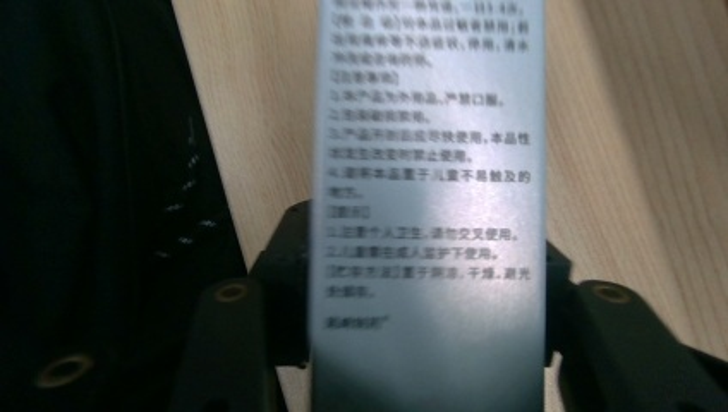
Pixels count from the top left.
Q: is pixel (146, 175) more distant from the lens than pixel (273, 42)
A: Yes.
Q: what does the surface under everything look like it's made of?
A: light wood or wood-look laminate
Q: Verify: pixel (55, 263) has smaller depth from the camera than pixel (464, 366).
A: No.
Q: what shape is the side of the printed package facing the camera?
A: it's a tall rectangle.
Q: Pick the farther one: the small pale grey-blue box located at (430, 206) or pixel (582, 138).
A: Pixel (582, 138).
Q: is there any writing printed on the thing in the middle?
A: yes, there are lines of chinese text printed on it.
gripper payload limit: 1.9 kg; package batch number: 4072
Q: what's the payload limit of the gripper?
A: the gripper's payload limit is 1.9 kg.
